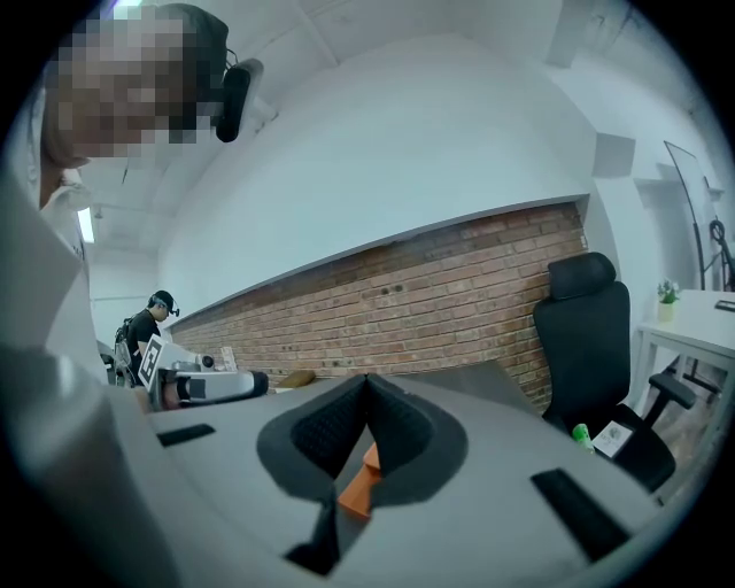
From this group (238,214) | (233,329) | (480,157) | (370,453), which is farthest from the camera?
(233,329)

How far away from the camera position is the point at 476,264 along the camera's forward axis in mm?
714

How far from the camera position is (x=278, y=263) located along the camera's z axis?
915mm

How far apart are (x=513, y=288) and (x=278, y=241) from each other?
48.80 inches

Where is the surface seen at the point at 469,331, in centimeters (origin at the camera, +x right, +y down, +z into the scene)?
(47.8, 18.7, 73.2)

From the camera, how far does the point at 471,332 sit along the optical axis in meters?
0.729

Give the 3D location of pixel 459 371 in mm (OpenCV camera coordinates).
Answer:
(428, 370, 701)

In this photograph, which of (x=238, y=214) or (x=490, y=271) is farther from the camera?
(x=238, y=214)

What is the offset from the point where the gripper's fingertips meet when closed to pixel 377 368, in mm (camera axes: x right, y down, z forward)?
(62, 362, 784)

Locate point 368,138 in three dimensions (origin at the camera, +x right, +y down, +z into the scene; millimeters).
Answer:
(5, -781, 713)

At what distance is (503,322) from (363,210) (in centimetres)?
82.6

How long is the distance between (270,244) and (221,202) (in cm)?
88.7

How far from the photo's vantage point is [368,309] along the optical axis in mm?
897

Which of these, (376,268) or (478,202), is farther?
(376,268)

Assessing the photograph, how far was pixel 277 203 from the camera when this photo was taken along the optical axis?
907mm

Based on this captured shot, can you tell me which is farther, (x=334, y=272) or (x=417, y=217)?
(x=334, y=272)

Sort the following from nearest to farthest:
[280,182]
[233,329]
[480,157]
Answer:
[480,157] → [280,182] → [233,329]

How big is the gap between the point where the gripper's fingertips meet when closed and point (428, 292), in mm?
750

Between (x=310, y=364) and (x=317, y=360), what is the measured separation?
0.072m

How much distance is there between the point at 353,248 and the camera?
0.766m

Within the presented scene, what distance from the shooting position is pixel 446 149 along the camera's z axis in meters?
0.603

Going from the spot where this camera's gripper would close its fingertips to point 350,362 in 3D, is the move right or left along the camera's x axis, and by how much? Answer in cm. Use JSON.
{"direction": "left", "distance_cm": 8.6}

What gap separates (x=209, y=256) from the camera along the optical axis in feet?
3.982

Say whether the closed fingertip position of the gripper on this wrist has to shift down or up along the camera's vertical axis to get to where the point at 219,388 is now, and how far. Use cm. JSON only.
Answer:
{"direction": "down", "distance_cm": 4.0}

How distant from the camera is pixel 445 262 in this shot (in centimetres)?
76.1

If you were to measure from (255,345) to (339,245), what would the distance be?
1.102 metres

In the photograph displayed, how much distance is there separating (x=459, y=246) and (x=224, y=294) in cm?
161.9
